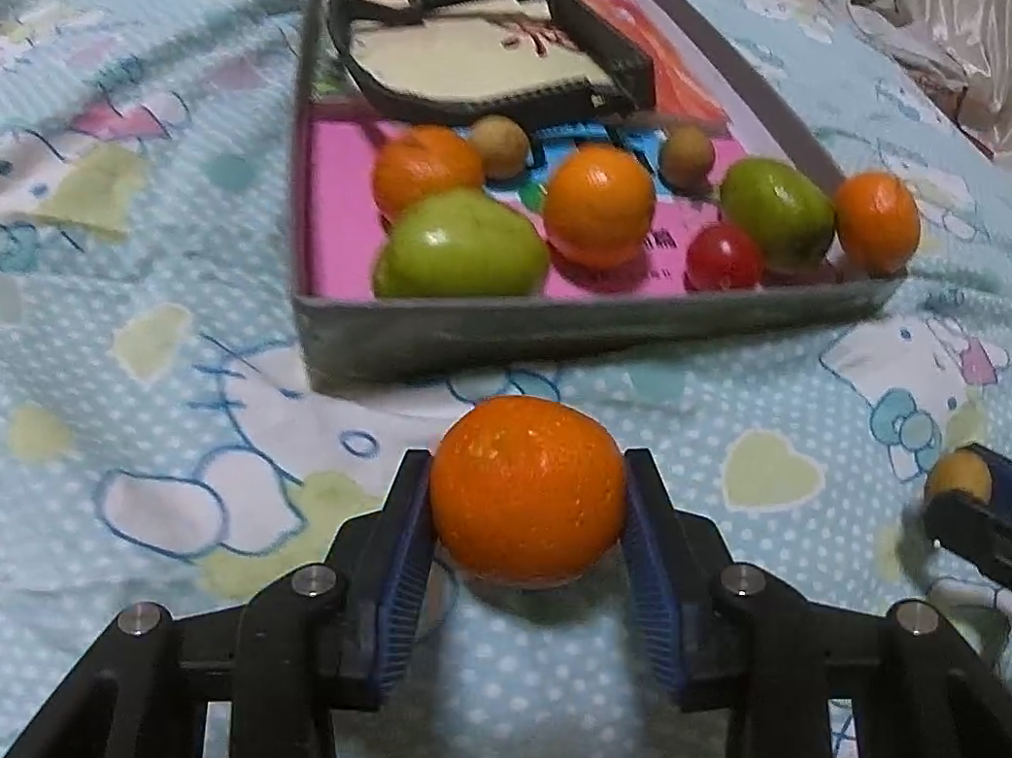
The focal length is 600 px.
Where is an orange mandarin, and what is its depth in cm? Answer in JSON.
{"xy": [528, 488], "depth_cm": 9.8}
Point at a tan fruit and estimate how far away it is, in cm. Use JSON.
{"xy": [958, 474], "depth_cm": 14.5}
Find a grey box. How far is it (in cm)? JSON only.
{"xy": [587, 328], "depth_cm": 16.9}
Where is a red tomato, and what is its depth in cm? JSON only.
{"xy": [723, 257], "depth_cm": 19.7}
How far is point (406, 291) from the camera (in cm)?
15.2
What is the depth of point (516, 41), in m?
0.285
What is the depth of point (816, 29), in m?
0.475
